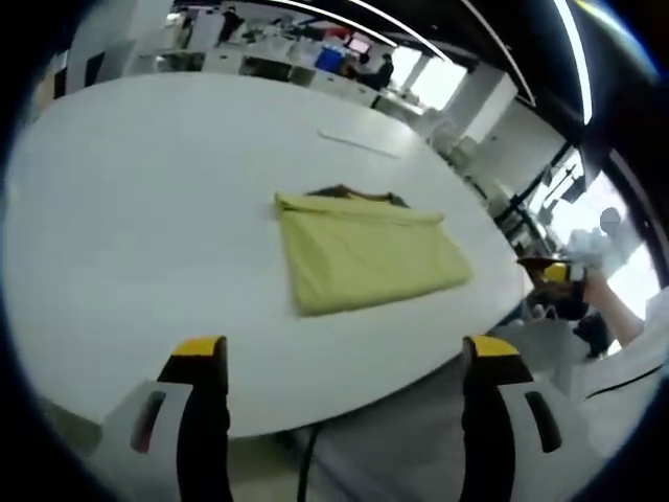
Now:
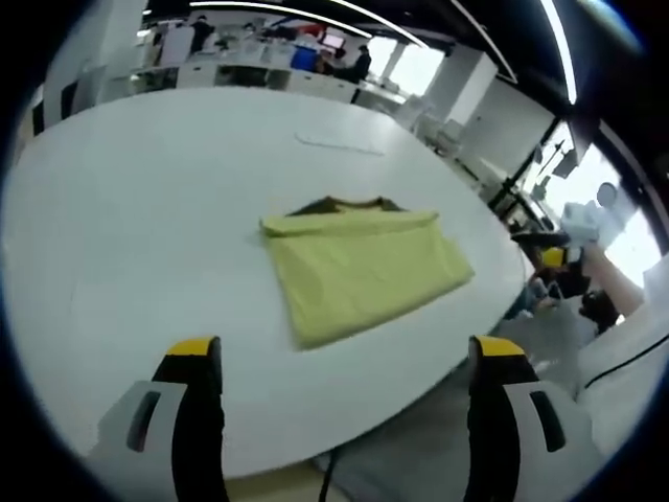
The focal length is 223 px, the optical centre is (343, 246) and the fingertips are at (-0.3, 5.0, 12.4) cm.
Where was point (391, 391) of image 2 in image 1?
[385, 372]
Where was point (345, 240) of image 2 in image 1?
[354, 224]
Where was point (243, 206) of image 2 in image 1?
[259, 181]
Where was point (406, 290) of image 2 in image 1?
[407, 277]
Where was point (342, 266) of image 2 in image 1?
[349, 247]
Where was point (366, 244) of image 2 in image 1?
[373, 231]
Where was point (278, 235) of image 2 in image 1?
[292, 209]
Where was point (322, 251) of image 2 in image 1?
[332, 231]
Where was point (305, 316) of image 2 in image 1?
[309, 285]
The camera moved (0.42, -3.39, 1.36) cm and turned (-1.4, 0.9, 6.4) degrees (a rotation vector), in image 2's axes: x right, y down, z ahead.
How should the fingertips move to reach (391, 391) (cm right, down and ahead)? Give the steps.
Match in image 1: (385, 372)
Lens distortion: too large to triangulate
Depth by eye: about 21.1 cm
Right of the camera: about 5.5 cm
Down from the camera: about 16.7 cm
Offset = (right, down, depth) - fingertips = (5.5, 16.7, 21.1) - (-0.3, 5.0, 12.4) = (5.8, 11.7, 8.7) cm
If I closed now, would that point be between the fingertips? no
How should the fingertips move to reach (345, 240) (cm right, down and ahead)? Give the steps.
Match in image 1: (354, 224)
Lens distortion: small
Without the rotation = (354, 224) rotated by (1.4, -0.9, -6.4) degrees = (348, 218)
Disparity in y = 218 - 240 = -22 px
Pixels from centre = 218 - 246 = -28 px
Depth = (focal length * move down - pixels from centre * move ahead) / disparity = (223 * (-3.39) - (-28) * 1.36) / (-22) = (-755.97 - (-38.08)) / (-22) = -717.89 / (-22) = 32.6 cm
Right of the camera = (x - centre x) * depth / focal length = (345 - 343) * 32.6 / 223 = 0.3 cm
Down from the camera = (y - centre y) * depth / focal length = (240 - 246) * 32.6 / 223 = -0.9 cm
Offset = (right, down, depth) - fingertips = (0.3, -0.9, 32.6) - (-0.3, 5.0, 12.4) = (0.6, -5.9, 20.2) cm
If I closed now, would that point be between the fingertips? no
